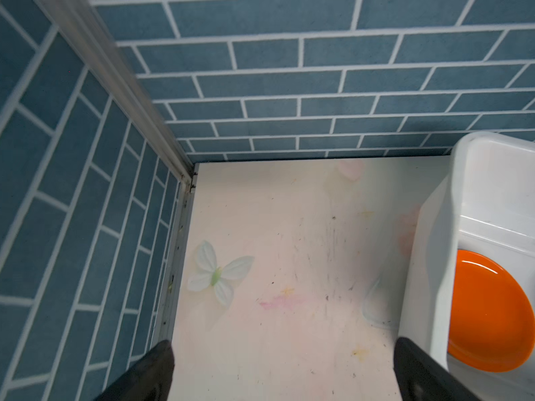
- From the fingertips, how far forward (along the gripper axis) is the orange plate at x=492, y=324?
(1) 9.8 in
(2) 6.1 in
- (2)
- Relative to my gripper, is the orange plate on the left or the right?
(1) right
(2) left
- (1)
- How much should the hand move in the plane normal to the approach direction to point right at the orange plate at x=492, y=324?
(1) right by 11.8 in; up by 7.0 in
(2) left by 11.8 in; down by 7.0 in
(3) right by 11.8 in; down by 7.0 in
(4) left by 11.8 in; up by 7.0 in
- (3)
